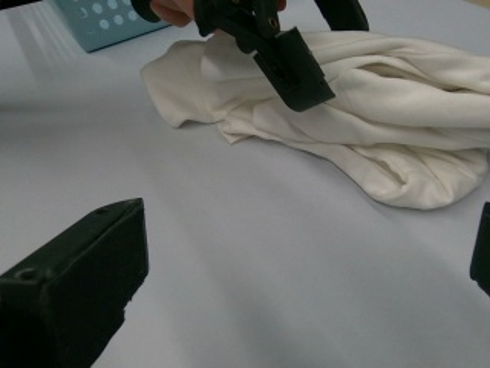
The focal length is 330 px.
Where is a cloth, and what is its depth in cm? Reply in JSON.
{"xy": [412, 100], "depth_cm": 17.2}
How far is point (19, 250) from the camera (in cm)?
19.3
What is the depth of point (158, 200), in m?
0.211
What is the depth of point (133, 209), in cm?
8.2
